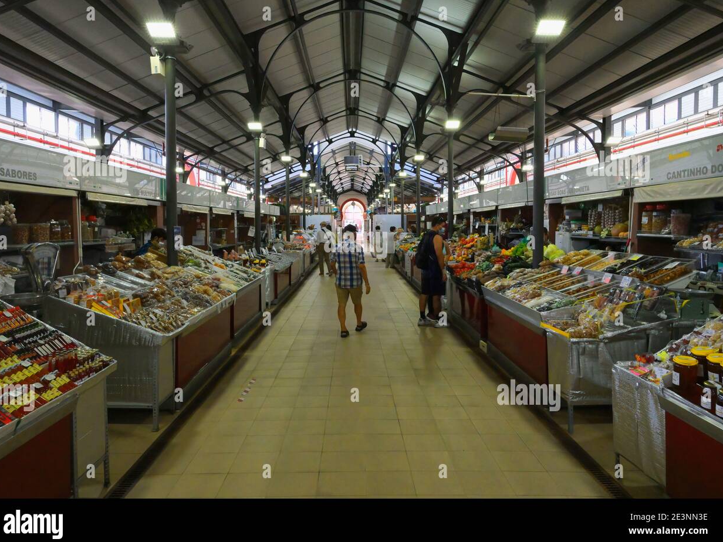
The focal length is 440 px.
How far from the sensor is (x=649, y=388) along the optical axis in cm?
254

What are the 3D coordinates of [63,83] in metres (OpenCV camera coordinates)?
(-6.12, -3.86, 8.96)

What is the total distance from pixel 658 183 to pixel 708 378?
284 centimetres

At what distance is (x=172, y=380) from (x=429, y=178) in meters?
31.4

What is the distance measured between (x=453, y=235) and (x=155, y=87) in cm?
901

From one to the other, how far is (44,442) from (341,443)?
1899 mm

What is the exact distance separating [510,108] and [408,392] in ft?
39.5

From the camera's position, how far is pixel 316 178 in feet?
91.0

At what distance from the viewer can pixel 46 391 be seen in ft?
7.32

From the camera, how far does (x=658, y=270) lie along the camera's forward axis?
4306 millimetres

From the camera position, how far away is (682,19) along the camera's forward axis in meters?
7.04

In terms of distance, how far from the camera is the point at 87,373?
259 centimetres

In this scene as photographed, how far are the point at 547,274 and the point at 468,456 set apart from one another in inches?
128

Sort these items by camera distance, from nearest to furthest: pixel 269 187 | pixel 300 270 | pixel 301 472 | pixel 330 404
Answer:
1. pixel 301 472
2. pixel 330 404
3. pixel 300 270
4. pixel 269 187

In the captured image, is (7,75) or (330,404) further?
(7,75)

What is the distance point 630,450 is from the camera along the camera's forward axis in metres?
2.76

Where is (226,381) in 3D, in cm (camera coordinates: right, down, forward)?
(-147, 120, 475)

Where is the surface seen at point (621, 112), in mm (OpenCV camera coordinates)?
(7329, -4454, 12520)

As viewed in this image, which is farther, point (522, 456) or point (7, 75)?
point (7, 75)

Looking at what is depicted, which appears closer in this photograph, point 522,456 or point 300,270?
point 522,456

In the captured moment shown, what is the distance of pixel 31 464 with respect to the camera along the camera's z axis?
6.55ft

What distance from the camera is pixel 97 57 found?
8.60 meters

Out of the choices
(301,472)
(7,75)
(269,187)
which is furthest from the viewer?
(269,187)
